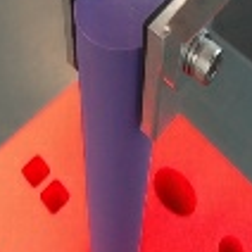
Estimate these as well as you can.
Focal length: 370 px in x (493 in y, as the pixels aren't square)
Query: how far is the surface at 186,222 from the rod located at 110,162 in real life
Answer in centimetres.
Result: 14.5
Query: Looking at this photo, what's the depth of the rod located at 110,162 (centimetres)?
Result: 15.0
Query: Not the pixel distance, the real one: how far is the surface at 231,103 from the surface at 29,105 (centimetres)?
Result: 21.4
Query: Distance of the surface at 120,162 from the lens (centimetres)?
Result: 15.0
Query: Need the camera-distance difference: the surface at 231,103 minus the surface at 186,222. Answer in centimetres.
Result: 12.3
